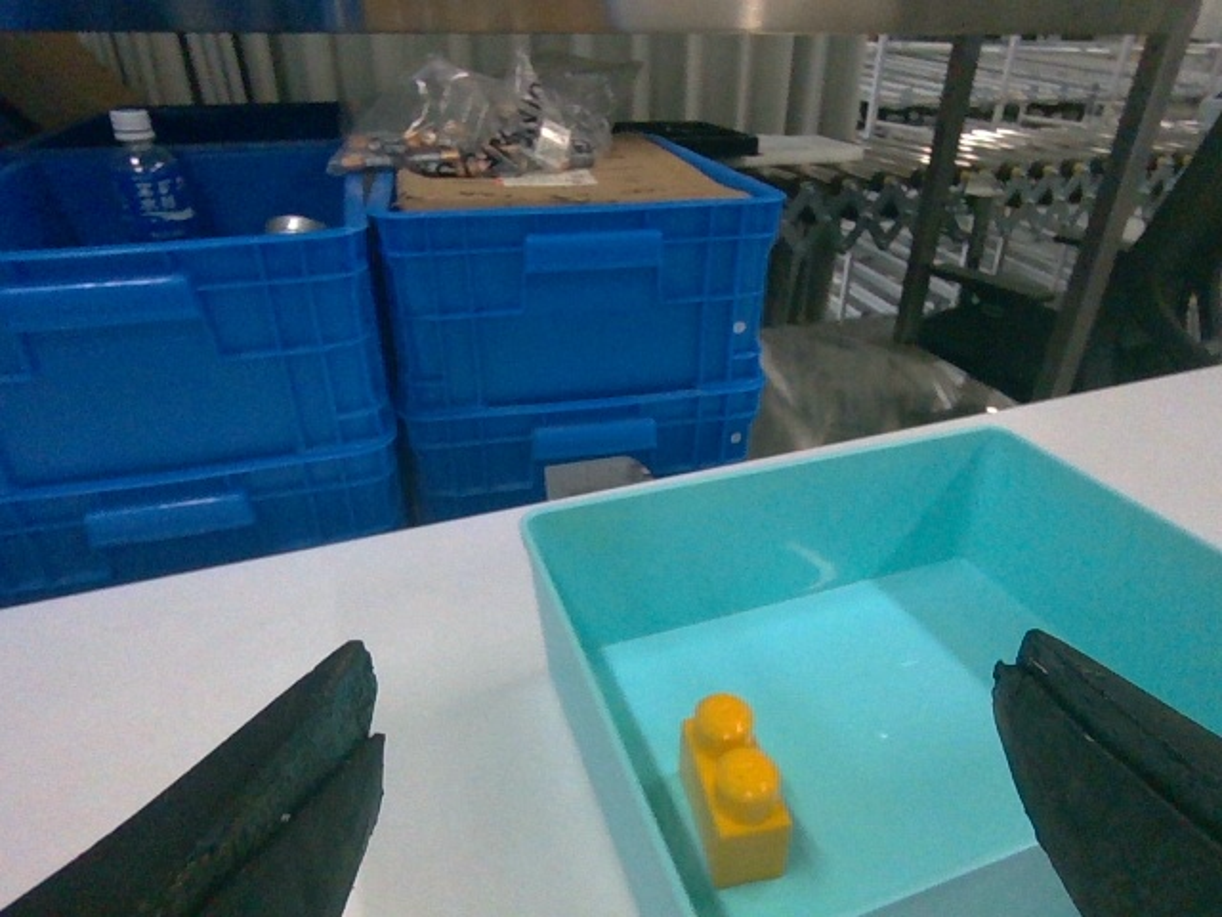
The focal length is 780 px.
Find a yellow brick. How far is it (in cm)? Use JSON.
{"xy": [739, 788], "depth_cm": 30.0}
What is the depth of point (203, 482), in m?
0.536
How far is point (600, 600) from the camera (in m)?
0.434
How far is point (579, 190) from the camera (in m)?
0.693
